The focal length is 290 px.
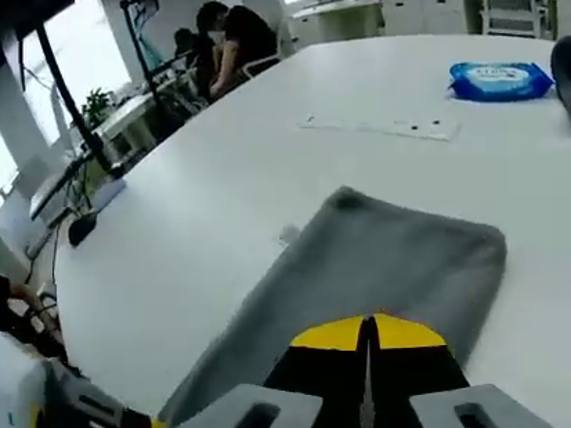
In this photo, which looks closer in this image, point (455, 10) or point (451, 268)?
point (451, 268)

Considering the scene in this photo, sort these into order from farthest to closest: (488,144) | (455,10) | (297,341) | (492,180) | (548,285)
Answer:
(455,10)
(488,144)
(492,180)
(548,285)
(297,341)

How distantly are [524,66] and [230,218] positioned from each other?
0.551m

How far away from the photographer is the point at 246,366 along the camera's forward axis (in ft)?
0.676

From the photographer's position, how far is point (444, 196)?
26.2cm

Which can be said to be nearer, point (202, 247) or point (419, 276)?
point (419, 276)

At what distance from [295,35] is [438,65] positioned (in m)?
3.058

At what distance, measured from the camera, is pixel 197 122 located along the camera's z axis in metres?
0.794

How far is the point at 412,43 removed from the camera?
0.687 meters

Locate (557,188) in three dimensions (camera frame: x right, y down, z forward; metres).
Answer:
(0.269, -0.020, 0.198)

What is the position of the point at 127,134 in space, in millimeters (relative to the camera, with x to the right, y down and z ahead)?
(-1748, -774, 2743)

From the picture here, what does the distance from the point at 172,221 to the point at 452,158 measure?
16.14 inches

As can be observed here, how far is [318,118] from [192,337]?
15.91 inches

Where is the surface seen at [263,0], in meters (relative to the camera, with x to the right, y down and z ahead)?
(-0.555, -3.227, 3.650)

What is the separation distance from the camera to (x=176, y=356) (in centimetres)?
25.9

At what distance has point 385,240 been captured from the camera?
239 millimetres

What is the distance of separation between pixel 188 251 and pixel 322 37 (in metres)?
3.061

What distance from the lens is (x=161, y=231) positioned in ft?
1.427

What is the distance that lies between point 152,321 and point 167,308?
0.028m

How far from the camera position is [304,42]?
9.633ft

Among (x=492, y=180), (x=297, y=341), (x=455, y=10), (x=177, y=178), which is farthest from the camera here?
(x=455, y=10)

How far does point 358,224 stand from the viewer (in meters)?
0.259

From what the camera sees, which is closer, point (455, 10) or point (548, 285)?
point (548, 285)
